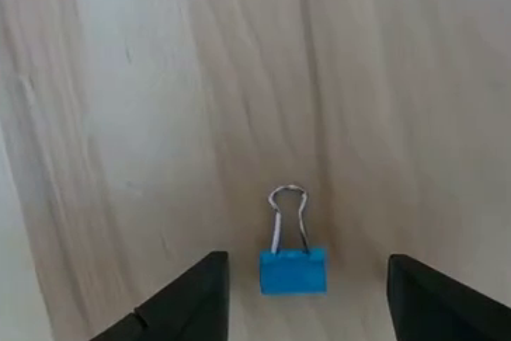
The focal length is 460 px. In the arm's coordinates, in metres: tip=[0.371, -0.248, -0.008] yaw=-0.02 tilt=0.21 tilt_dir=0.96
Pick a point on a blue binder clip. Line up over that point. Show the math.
Blue binder clip: at (291, 268)
Going straight down, the gripper lands at: (305, 270)
Offset right in the image ≈ -0.005 m
Offset up in the image ≈ 0.005 m
Image right, in the arm's axes = (cos(yaw), sin(yaw)) = (cos(-0.02), sin(-0.02)) = (1.000, -0.020)
Image up, in the arm's axes = (-sin(yaw), cos(yaw)) = (0.020, 1.000)
Move = offset right · image right + offset up · image up = -0.005 · (1.000, -0.020) + 0.005 · (0.020, 1.000) = (-0.005, 0.005) m
New position = tip + move = (0.371, -0.248) + (-0.005, 0.005) = (0.366, -0.243) m
Length of the move = √((-0.005)² + 0.005²) = 0.007 m
Lined up to begin with (within 0.02 m)? 0.007 < 0.02, so yes
